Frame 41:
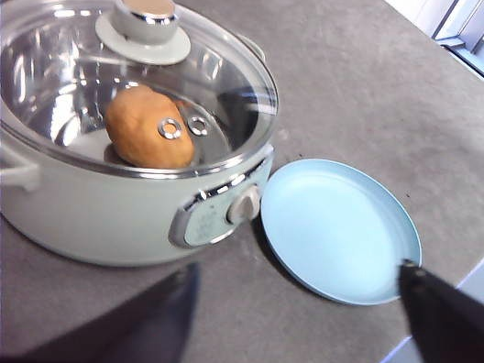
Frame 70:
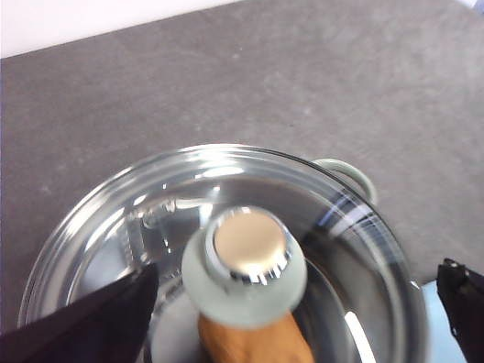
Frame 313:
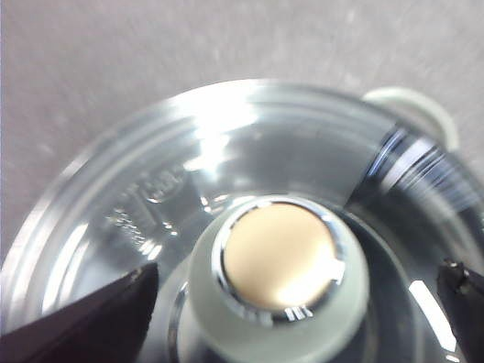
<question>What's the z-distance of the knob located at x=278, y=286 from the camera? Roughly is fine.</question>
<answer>Approximately 144 millimeters.</answer>
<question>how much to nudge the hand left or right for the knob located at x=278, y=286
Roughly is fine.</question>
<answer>Around 7 millimeters left.</answer>
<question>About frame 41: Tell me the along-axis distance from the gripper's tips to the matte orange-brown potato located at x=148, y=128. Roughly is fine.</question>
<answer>235 millimeters in the pointing direction.</answer>
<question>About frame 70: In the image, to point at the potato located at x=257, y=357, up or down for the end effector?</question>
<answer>Move the hand down.</answer>
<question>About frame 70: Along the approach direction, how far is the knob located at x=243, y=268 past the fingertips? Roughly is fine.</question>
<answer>76 millimeters.</answer>
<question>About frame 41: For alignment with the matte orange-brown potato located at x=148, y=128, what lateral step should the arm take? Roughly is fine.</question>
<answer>Maybe 129 millimeters left.</answer>
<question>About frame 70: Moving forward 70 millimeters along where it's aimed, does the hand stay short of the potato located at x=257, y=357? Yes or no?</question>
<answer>Yes</answer>
